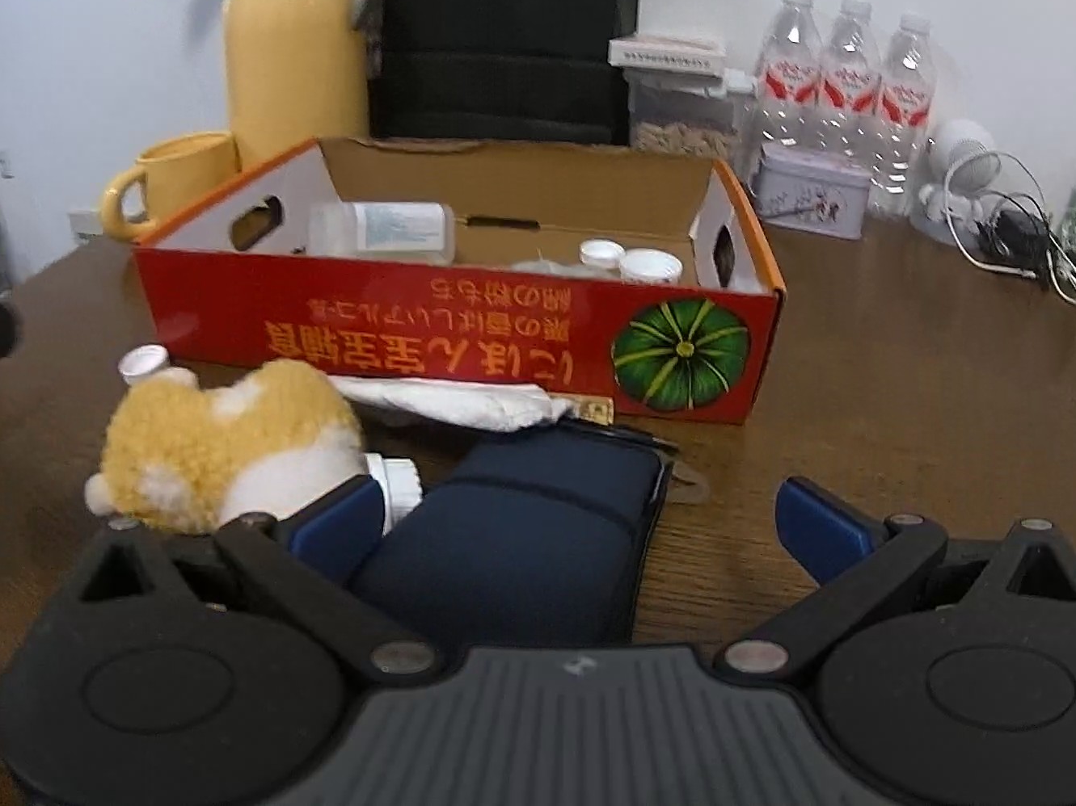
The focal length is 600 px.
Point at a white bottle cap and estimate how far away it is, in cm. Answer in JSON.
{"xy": [642, 264], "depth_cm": 37.6}
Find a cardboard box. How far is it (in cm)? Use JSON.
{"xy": [233, 290], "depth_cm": 25.4}
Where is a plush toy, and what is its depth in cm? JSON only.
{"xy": [187, 457], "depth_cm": 16.4}
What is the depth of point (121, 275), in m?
0.374
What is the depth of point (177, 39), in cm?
70.5
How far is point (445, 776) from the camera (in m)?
0.039
